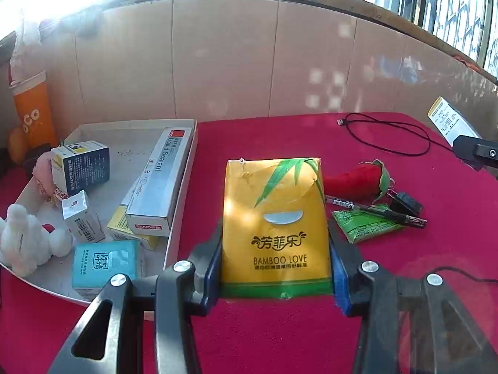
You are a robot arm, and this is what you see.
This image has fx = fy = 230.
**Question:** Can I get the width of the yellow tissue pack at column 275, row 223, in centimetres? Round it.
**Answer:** 5 cm

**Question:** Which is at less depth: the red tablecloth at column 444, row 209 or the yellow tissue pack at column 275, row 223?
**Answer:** The yellow tissue pack

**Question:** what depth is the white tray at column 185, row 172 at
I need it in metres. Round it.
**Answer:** 0.25 m

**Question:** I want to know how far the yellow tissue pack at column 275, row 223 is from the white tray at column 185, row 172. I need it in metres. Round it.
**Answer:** 0.18 m

